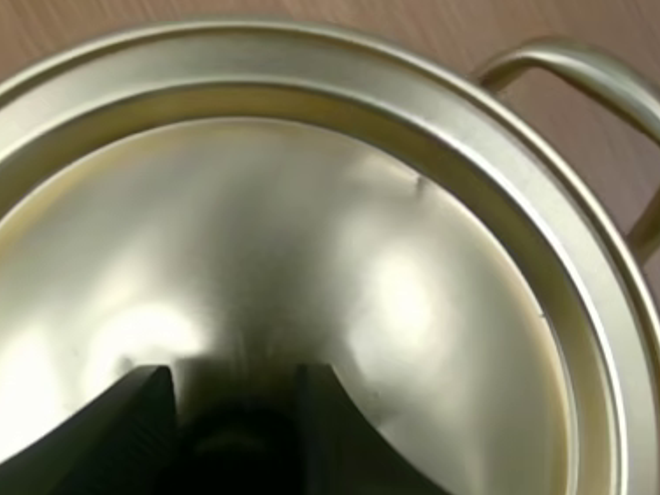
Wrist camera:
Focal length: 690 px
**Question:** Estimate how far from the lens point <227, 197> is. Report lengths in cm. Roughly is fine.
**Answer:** Approximately 14 cm

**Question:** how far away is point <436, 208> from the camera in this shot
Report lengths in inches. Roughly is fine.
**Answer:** Approximately 6 in

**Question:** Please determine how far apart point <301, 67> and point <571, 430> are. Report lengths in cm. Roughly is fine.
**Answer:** Approximately 9 cm

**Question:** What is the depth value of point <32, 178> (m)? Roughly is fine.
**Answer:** Approximately 0.14 m

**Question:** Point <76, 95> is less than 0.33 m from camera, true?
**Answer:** Yep

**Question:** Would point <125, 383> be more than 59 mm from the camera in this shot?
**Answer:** Yep

